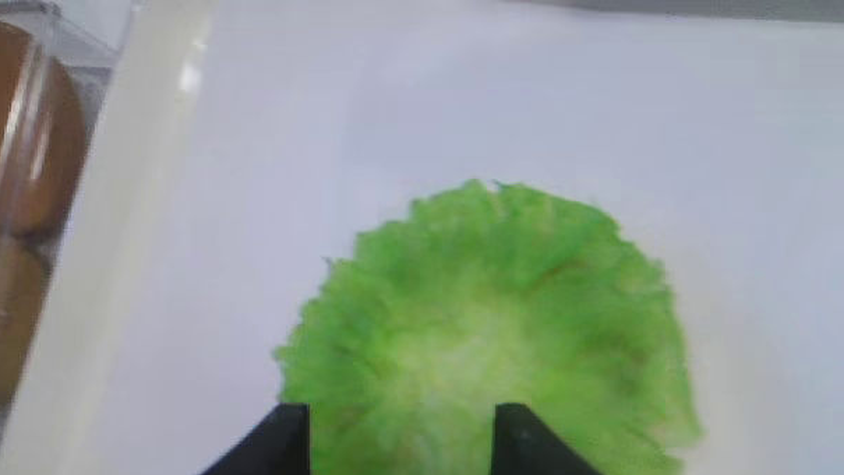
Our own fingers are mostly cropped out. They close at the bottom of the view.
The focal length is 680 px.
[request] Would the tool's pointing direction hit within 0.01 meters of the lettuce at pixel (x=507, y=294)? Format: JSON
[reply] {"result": false}
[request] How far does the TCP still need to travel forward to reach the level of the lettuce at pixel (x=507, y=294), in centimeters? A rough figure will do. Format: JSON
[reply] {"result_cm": 7}
